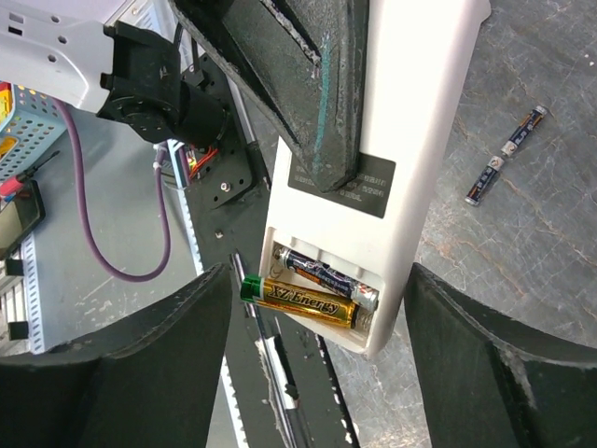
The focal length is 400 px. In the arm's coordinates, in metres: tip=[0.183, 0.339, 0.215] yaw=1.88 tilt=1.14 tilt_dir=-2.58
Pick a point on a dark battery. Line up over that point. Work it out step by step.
Dark battery: at (490, 175)
Where the gripper would land: (317, 270)
Offset right in the picture ≈ 0.041 m
Offset up in the picture ≈ 0.086 m
Picture right, in the arm's axes = (cos(yaw), sin(yaw)) = (cos(1.88), sin(1.88)) = (-0.304, 0.953)
Picture up, in the arm's axes = (-sin(yaw), cos(yaw)) = (-0.953, -0.304)
Move = offset right × picture right + offset up × picture up = 0.041 × (-0.304, 0.953) + 0.086 × (-0.953, -0.304) = (-0.094, 0.013) m
New position = tip + move = (0.183, 0.339) + (-0.094, 0.013) = (0.089, 0.352) m
Length of the move = √((-0.094)² + 0.013²) = 0.095 m
Lined up already (within 0.02 m)? 0.095 ≥ 0.02, so no
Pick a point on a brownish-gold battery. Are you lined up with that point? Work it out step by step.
Brownish-gold battery: at (330, 308)
Where the gripper would land: (317, 270)
Offset right in the picture ≈ 0.007 m
Offset up in the picture ≈ -0.014 m
Picture right, in the arm's axes = (cos(yaw), sin(yaw)) = (cos(1.88), sin(1.88)) = (-0.304, 0.953)
Picture up, in the arm's axes = (-sin(yaw), cos(yaw)) = (-0.953, -0.304)
Move = offset right × picture right + offset up × picture up = 0.007 × (-0.304, 0.953) + (-0.014) × (-0.953, -0.304) = (0.011, 0.011) m
New position = tip + move = (0.183, 0.339) + (0.011, 0.011) = (0.194, 0.350) m
Length of the move = √(0.011² + 0.011²) = 0.016 m
Lined up (within 0.02 m)? 0.016 < 0.02, so yes
